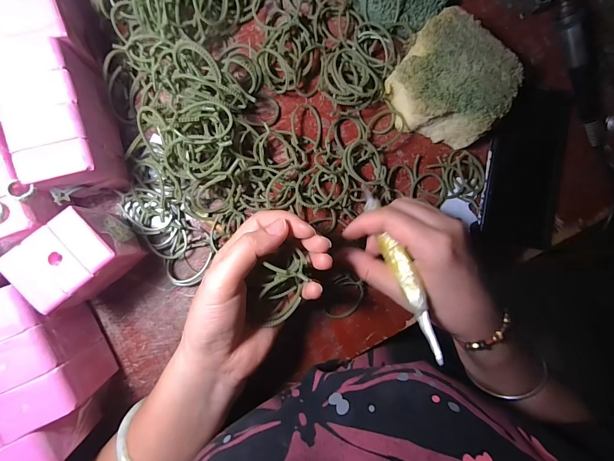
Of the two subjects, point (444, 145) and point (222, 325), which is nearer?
point (222, 325)

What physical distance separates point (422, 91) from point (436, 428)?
25.1cm

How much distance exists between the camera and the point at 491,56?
0.911 feet

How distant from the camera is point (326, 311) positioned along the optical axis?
295mm

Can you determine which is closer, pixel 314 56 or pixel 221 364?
pixel 221 364

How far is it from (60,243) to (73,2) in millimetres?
185

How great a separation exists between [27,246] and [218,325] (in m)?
0.129

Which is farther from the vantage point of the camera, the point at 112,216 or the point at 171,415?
the point at 112,216

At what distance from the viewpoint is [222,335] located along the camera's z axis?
0.680ft

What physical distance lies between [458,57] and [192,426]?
0.361 metres

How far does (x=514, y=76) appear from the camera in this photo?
0.282m

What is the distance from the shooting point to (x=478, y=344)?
9.37 inches

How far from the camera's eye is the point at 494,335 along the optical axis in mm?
237

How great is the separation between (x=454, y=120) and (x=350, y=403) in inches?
9.89

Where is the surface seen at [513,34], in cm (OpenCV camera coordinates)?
(21.4, -20.3, 32.6)

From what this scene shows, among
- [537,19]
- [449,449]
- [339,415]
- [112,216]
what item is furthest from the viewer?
[537,19]

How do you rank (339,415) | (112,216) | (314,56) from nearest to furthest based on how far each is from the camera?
(339,415) < (112,216) < (314,56)

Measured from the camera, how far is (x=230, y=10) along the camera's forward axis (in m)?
0.277

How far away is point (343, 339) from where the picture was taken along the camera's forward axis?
0.299 m

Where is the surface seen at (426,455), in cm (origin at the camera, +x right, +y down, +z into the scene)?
(6.8, 12.6, 17.7)

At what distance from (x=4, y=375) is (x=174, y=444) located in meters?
0.114

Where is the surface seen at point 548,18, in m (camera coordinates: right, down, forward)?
(0.245, -0.215, 0.319)

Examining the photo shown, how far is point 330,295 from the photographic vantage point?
0.968ft
